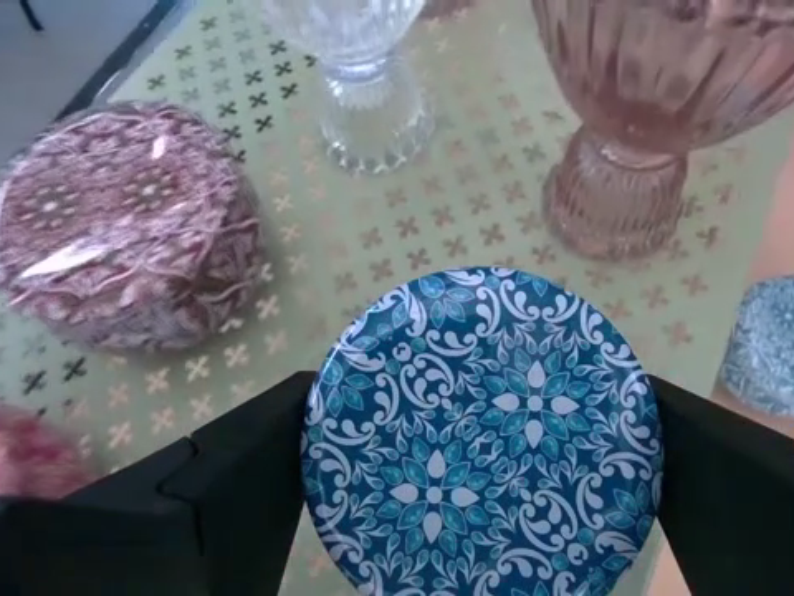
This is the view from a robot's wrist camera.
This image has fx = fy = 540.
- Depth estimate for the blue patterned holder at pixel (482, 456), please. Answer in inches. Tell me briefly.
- That's 3.4 inches.
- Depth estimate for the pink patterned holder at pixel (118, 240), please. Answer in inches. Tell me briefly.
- That's 4.6 inches.
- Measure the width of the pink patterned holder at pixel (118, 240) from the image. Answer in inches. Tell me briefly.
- Approximately 2.5 inches.
